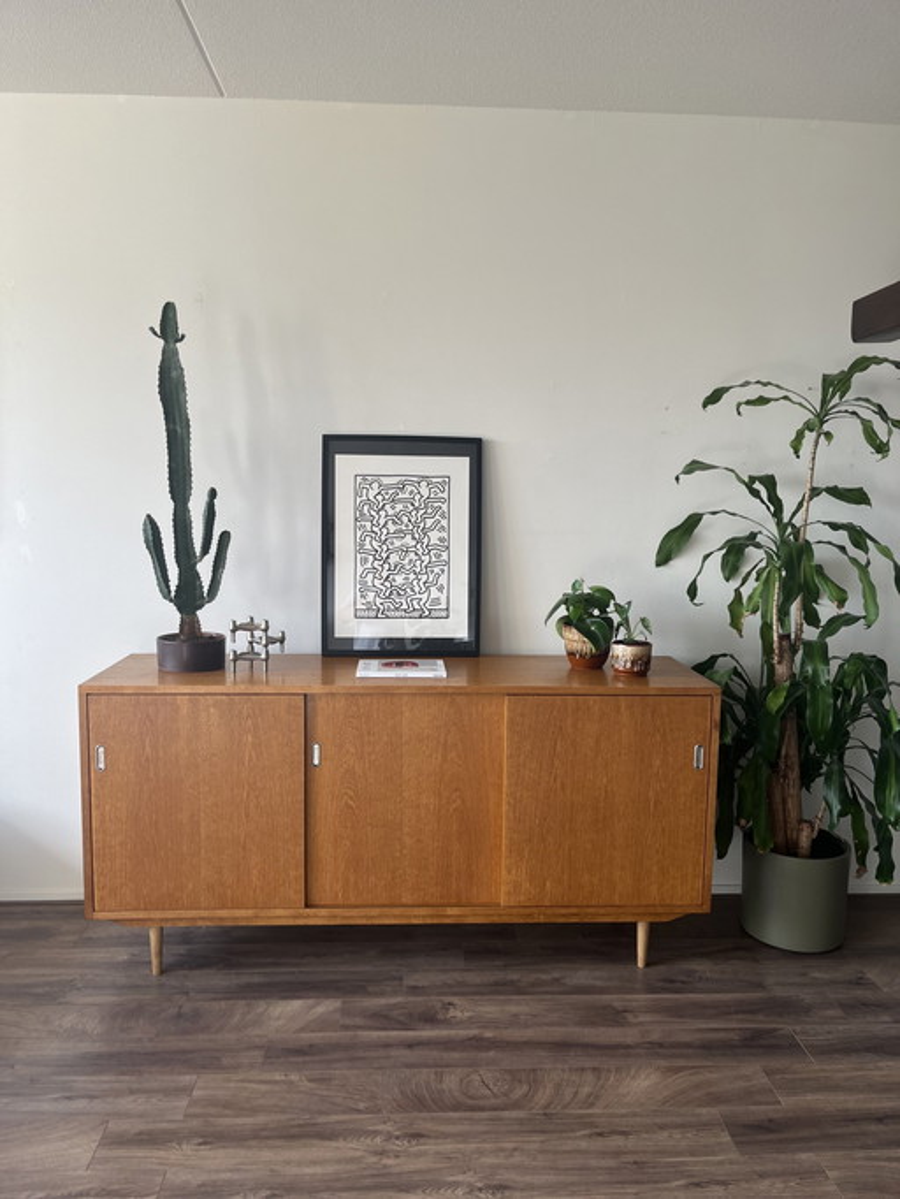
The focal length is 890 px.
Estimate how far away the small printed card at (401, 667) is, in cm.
257.0
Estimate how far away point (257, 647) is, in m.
2.56
